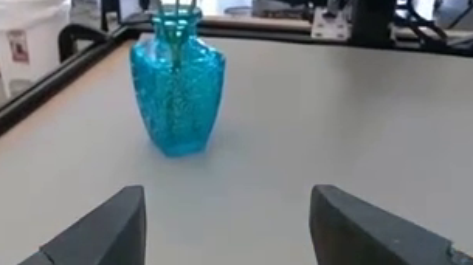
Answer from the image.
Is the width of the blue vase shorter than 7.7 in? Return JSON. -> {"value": true}
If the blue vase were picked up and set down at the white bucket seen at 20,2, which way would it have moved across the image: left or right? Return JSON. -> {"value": "left"}
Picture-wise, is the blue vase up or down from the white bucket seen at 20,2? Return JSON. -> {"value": "down"}
